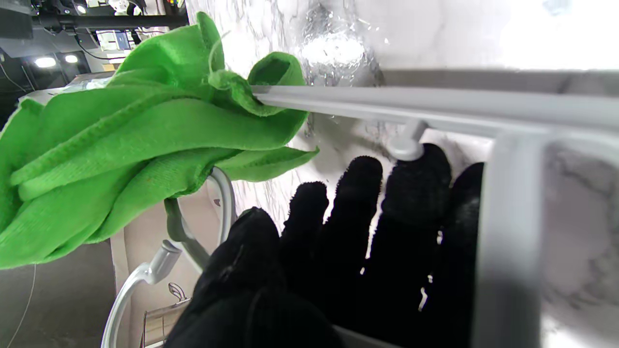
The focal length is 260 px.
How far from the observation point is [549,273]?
11.2 centimetres

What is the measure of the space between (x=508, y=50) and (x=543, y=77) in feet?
0.06

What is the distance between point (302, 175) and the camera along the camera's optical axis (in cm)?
30.8

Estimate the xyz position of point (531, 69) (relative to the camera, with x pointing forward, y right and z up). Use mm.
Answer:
(100, 87, 44)

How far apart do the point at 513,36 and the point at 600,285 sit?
0.10 meters

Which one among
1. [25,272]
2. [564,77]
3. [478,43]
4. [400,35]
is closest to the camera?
[564,77]

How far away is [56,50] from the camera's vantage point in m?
0.87

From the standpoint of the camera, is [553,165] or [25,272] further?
[25,272]

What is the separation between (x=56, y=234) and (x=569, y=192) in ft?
0.81

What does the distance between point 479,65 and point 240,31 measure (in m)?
0.34

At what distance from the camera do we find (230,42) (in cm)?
42.0

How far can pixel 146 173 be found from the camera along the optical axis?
158mm

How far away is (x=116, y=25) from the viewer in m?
0.83

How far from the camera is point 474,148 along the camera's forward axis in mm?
128

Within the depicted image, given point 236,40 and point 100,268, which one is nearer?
point 236,40

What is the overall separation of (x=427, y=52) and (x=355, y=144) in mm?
84

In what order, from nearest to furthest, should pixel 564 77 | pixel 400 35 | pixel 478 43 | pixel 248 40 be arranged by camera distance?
1. pixel 564 77
2. pixel 478 43
3. pixel 400 35
4. pixel 248 40

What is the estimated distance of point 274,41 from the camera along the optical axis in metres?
0.28

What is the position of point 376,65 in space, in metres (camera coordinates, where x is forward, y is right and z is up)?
(0.167, 0.046, 0.076)

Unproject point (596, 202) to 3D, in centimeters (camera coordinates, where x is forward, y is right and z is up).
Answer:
(9.3, 10.5, -0.6)

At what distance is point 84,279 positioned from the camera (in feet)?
2.02

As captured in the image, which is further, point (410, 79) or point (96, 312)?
point (96, 312)

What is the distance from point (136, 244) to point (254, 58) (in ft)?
1.98
